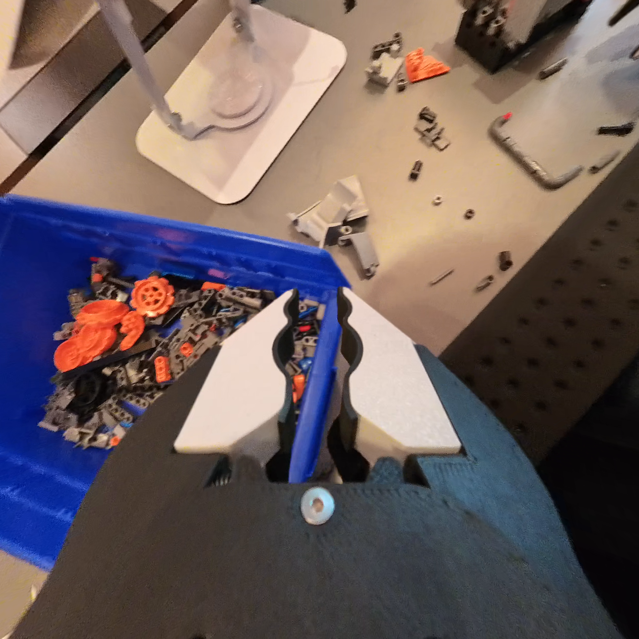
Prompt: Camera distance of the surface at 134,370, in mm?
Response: roughly 262 mm

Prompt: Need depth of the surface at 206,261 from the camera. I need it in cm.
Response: roughly 22.0 cm

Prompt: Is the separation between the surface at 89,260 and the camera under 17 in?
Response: yes

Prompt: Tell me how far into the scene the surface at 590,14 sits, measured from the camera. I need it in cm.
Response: roughly 26.5 cm

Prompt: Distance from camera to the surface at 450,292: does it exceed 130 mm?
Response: yes

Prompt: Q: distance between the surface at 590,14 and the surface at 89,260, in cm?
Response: roughly 56.5 cm

